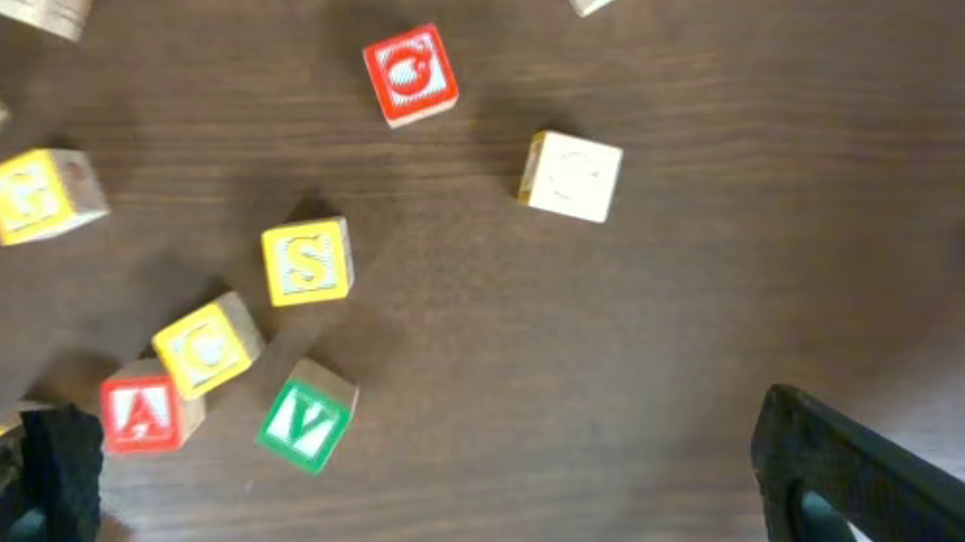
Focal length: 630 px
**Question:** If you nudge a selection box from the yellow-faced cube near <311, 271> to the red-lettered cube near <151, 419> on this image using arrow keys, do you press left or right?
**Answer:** left

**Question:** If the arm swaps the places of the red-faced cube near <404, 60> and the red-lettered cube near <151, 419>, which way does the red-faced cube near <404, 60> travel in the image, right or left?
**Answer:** left

